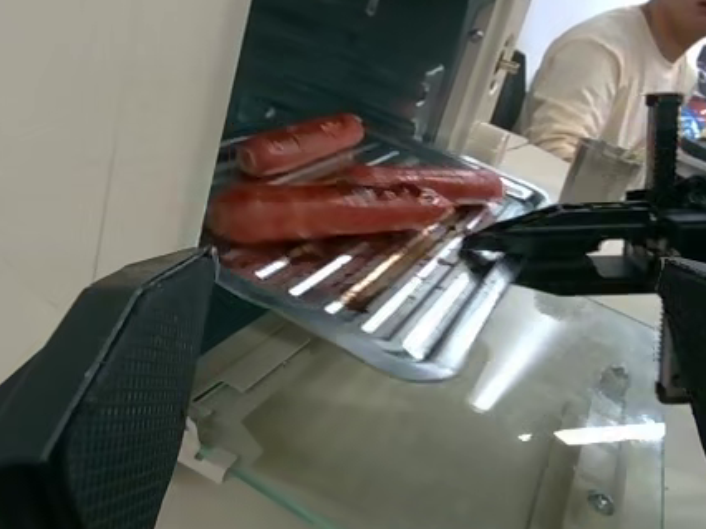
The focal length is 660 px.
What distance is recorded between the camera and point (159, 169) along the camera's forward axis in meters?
0.170

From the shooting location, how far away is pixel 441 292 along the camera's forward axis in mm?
256

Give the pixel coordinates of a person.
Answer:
(638, 47)

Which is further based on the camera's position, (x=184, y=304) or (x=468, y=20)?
(x=468, y=20)

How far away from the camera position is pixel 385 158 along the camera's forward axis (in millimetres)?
400

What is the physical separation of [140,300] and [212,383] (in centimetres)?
20.1

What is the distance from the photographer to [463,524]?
0.799 feet

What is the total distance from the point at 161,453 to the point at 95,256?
0.397 feet

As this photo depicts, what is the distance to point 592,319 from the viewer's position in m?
0.427

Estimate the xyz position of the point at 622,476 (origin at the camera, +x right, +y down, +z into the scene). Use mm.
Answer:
(119, 94, 286)

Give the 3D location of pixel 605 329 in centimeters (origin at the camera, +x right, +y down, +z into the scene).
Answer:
(16.5, 4.2, 41.8)

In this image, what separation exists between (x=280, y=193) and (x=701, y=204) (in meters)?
0.176

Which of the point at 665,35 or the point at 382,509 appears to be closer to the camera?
the point at 382,509

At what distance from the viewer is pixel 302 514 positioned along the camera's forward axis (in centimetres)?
22.8

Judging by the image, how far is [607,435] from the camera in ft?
1.010

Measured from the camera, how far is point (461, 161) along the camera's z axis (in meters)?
0.416

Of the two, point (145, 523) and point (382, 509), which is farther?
point (382, 509)

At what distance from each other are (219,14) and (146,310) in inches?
3.76

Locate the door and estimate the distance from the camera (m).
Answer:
(522, 470), 0.276 m
